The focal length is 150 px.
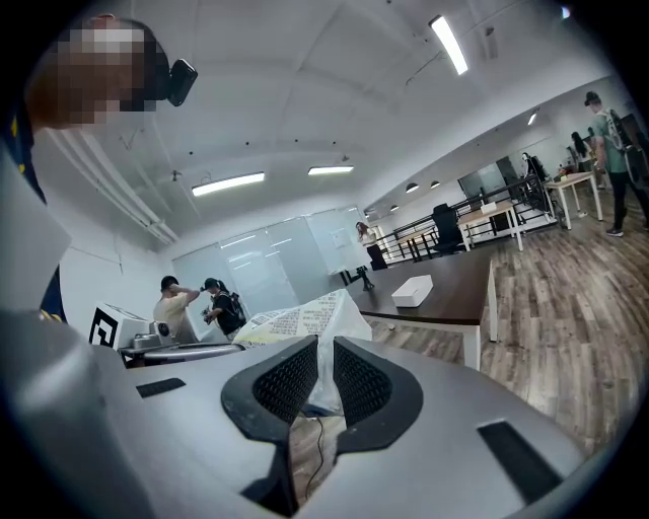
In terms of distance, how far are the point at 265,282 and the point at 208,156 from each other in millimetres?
2676

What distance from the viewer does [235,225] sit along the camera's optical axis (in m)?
2.965

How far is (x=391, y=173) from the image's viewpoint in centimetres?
359.6

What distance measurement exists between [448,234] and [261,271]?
3934 millimetres

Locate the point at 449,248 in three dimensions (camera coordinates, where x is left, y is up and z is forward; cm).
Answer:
(-216.8, 22.4, 226.3)

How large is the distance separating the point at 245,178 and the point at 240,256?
5.162ft

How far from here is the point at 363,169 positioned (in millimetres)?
4273

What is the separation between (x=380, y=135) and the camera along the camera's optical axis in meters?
3.280

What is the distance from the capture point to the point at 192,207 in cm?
248.1

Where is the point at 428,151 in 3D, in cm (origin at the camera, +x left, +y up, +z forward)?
(-230.8, 250.2, 263.8)

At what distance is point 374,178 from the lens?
4.090m

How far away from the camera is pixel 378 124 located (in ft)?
9.325

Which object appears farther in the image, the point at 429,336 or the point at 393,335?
the point at 393,335

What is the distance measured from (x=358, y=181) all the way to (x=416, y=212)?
3.045 metres

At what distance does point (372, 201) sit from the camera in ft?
14.606

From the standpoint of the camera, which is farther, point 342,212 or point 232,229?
point 342,212

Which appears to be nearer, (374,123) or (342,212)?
(374,123)

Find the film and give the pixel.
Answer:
(322, 336)
